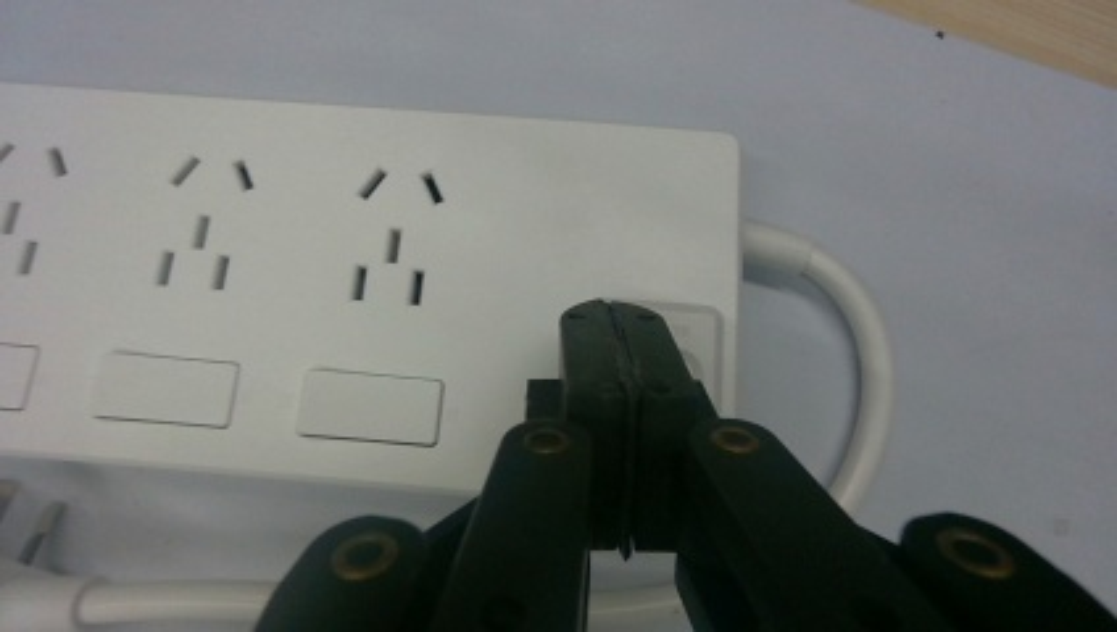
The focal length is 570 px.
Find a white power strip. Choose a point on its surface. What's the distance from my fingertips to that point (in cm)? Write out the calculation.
Where the fingertips would meet: at (602, 348), depth: about 11.2 cm
White power strip: at (296, 272), depth: about 12.6 cm
Ahead = object depth - fingertip depth = 12.6 - 11.2 = 1.4 cm
Right of the fingertips: about -6.6 cm
Down from the fingertips: about -1.6 cm
Straight-line distance = sqrt(ahead^2 + right^2 + down^2) = sqrt(1.4^2 + (-6.6)^2 + (-1.6)^2) = 6.9 cm
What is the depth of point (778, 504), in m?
0.061
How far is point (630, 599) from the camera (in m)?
0.122
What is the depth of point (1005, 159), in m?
0.152
